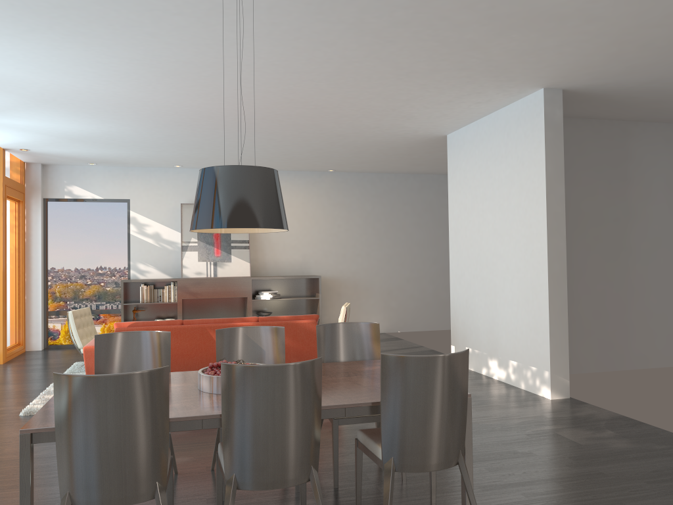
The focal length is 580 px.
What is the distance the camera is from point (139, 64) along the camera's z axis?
16.5ft

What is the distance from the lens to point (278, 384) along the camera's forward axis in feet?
8.49

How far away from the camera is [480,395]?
6.07 metres

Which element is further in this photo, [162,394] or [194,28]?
[194,28]

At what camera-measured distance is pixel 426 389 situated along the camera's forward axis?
278 centimetres

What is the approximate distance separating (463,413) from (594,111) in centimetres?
526

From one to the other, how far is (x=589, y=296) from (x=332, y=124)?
3.85 metres

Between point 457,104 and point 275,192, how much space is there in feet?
12.8

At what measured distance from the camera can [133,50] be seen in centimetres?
472

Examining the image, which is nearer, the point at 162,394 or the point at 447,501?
the point at 162,394

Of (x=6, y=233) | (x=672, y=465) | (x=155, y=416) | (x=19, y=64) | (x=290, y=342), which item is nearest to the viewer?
(x=155, y=416)

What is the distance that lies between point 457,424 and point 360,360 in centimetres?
144

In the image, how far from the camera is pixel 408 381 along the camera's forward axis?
278 cm

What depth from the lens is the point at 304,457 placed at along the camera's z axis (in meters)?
2.70

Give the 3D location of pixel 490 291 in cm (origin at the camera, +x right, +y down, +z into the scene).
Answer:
(185, 53, 698)

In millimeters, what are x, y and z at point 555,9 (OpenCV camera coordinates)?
(1526, -1656, 4058)

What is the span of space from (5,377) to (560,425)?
6.65m

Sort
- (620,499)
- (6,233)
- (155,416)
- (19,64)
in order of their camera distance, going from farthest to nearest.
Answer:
1. (6,233)
2. (19,64)
3. (620,499)
4. (155,416)

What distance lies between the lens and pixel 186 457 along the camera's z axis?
4.27m

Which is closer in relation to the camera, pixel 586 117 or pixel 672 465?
pixel 672 465

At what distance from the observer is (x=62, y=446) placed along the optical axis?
2460mm

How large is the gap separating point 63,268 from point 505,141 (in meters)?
7.65

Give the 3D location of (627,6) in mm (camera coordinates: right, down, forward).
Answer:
(2016, -1663, 4032)
